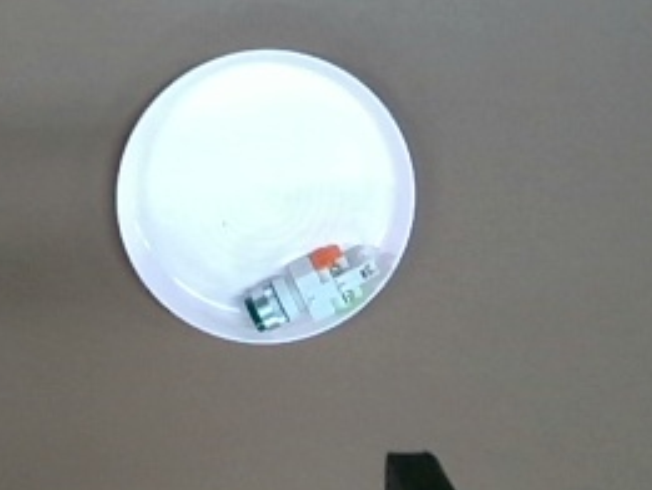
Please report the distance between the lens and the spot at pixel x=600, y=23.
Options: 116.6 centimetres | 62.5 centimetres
62.5 centimetres
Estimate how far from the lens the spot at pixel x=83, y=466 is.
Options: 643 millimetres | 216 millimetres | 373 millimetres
643 millimetres
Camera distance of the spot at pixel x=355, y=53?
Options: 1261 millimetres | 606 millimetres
606 millimetres
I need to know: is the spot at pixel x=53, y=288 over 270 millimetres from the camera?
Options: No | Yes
Yes
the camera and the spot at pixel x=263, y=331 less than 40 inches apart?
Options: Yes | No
Yes
